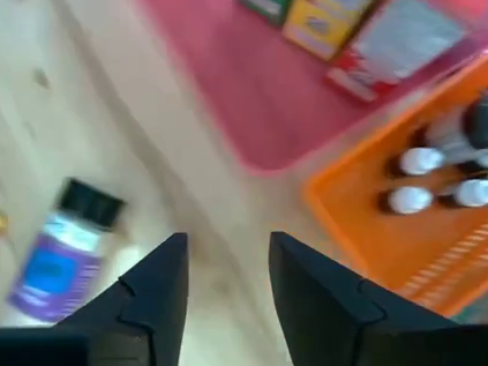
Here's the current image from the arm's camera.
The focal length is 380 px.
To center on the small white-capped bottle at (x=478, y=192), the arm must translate right.
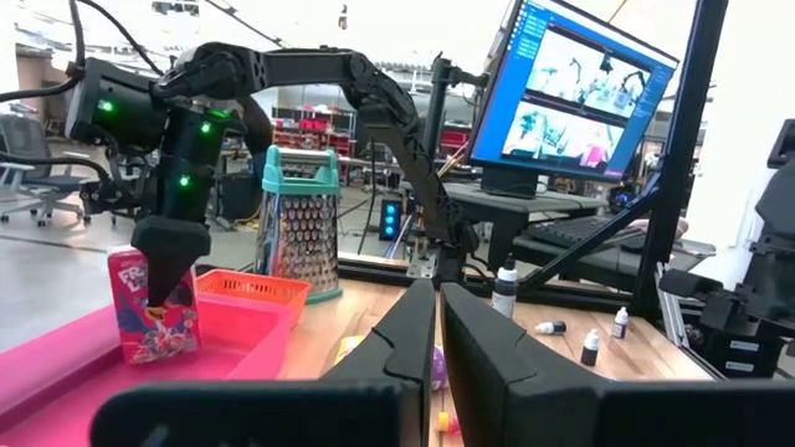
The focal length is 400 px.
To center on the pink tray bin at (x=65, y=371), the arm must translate left.
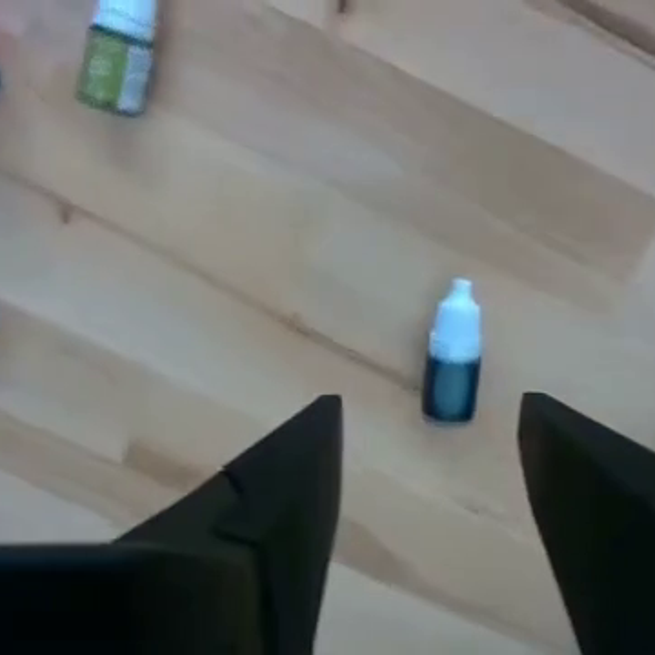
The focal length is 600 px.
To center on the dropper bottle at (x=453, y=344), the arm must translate right.
